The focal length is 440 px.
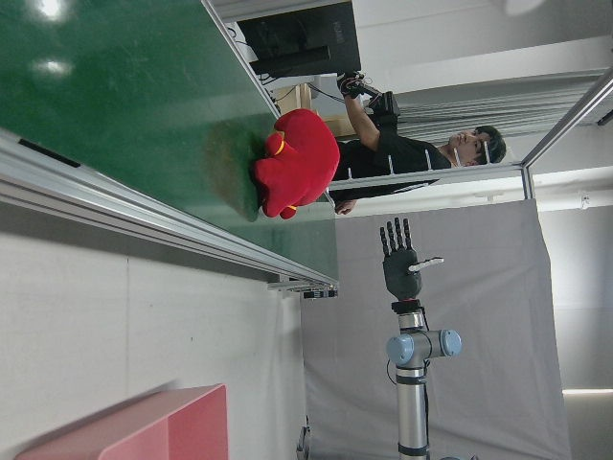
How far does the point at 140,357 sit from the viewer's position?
2.168 ft

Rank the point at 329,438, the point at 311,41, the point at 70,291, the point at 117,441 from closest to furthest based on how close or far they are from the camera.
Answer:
the point at 117,441, the point at 70,291, the point at 311,41, the point at 329,438

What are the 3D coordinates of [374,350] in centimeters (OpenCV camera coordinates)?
(25.7, 46.4, 170.2)

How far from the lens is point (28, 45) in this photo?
0.233 m

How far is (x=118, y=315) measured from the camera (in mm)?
618

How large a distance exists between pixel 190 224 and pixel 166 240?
0.090ft

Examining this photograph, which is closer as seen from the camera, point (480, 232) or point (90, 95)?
point (90, 95)

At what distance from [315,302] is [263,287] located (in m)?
0.507

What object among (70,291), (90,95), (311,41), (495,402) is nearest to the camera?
(90,95)

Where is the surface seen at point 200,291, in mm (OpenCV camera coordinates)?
(-216, 124, 887)

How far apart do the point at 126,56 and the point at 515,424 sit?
5.627ft

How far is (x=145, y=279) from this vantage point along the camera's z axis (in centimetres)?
69.5

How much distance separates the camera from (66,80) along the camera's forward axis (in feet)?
0.854

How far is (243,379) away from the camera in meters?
1.082

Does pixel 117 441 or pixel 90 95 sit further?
pixel 117 441

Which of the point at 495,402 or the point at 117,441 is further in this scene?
the point at 495,402

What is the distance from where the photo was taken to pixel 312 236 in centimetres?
109.0

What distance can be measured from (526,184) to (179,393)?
4.969 ft

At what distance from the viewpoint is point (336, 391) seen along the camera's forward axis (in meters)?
1.720

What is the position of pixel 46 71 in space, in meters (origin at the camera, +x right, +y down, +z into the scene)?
(-0.145, -0.088, 0.245)

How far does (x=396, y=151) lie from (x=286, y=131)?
1.339 m

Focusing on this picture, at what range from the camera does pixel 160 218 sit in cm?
36.2

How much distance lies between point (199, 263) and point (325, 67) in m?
0.884
